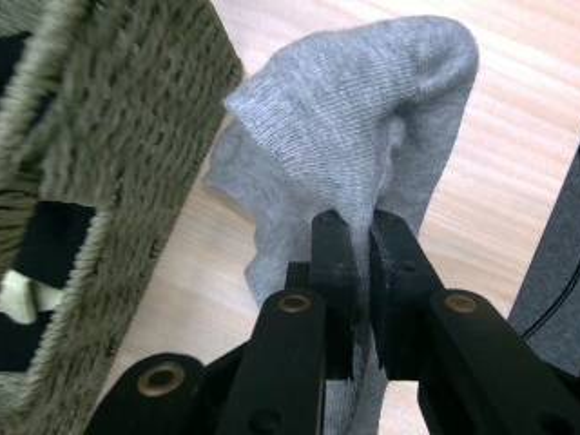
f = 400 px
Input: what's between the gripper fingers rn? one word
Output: sock
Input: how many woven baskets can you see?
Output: There is one woven basket, on the left.
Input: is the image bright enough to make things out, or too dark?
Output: bright enough
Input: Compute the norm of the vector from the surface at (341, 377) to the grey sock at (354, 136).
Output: I'd say 0.053 m.
